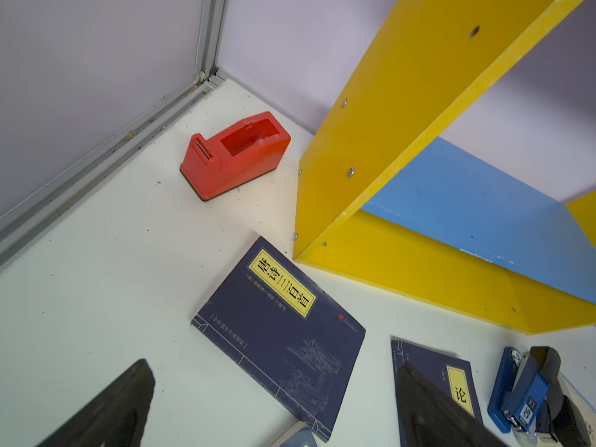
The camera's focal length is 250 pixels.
Straight-line distance, gripper fingertips to the dark navy book at x=268, y=317, in centimeters? Just the number.
21.6
Please state the horizontal and vertical adjustment that aligns the gripper's axis with the red tape dispenser. [centimeters] Just the number. Use signs: + is right and up.
[-4.4, 1.8]
What distance along the pointing axis separates the jaws from the red tape dispenser, in centimeters? Just the number.
28.6
